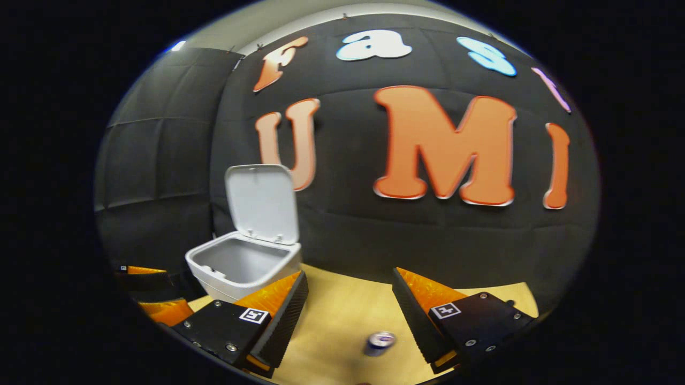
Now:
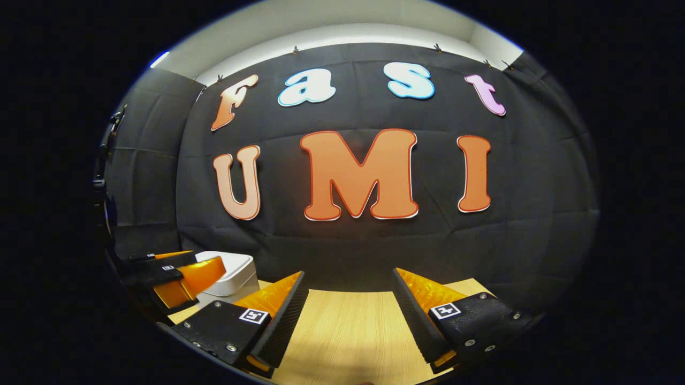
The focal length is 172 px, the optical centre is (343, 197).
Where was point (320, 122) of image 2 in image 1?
[398, 78]
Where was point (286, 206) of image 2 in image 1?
[352, 176]
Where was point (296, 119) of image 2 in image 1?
[365, 73]
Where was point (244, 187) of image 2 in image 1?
[294, 150]
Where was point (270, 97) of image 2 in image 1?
[326, 53]
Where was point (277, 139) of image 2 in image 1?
[342, 93]
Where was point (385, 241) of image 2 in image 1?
[466, 232]
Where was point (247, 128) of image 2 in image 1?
[300, 82]
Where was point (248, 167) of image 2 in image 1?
[302, 125]
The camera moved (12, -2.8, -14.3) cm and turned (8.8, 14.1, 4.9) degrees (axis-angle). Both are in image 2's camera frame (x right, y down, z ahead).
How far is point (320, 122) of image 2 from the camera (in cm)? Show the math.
Same point in image 1: (398, 78)
Lens distortion: too large to triangulate
Depth: about 59.4 cm
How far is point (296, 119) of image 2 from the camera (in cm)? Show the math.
Same point in image 1: (365, 73)
Lens distortion: too large to triangulate
Depth: about 59.8 cm
